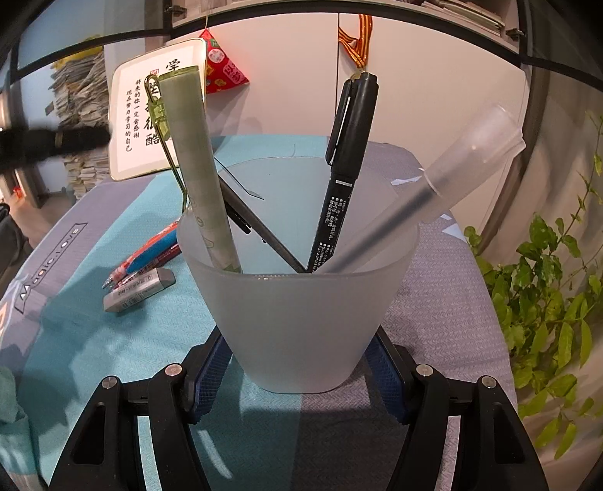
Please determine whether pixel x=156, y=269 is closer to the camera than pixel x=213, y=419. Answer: no
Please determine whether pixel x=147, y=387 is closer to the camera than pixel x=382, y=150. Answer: yes
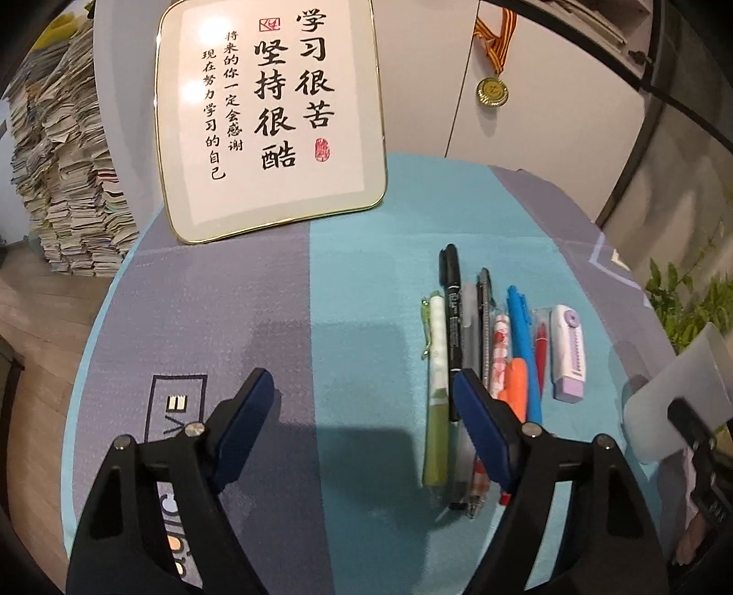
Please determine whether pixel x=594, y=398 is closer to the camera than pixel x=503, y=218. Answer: yes
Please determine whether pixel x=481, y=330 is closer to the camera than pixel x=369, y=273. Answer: yes
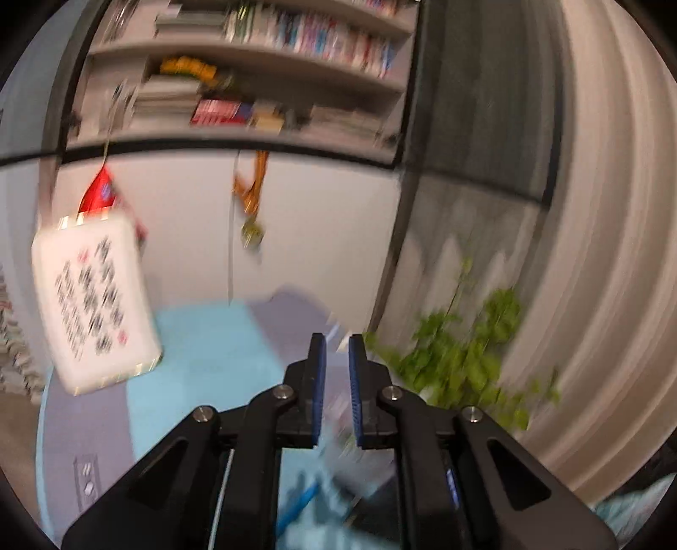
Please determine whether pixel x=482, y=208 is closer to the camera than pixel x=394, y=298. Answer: yes
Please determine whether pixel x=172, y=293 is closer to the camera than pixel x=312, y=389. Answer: no
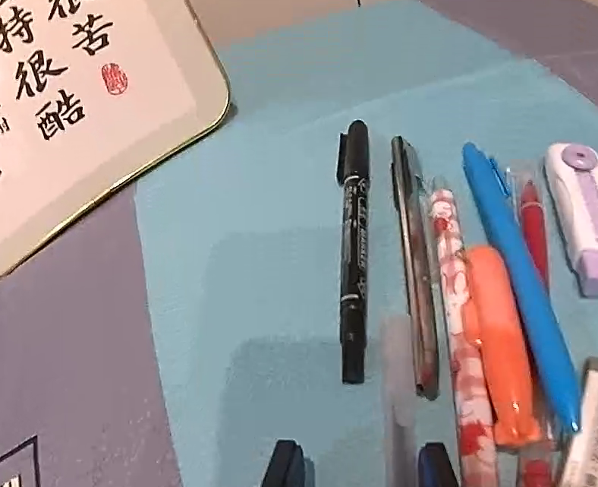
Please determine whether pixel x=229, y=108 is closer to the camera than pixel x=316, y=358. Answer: no
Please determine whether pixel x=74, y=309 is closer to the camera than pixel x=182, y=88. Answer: yes
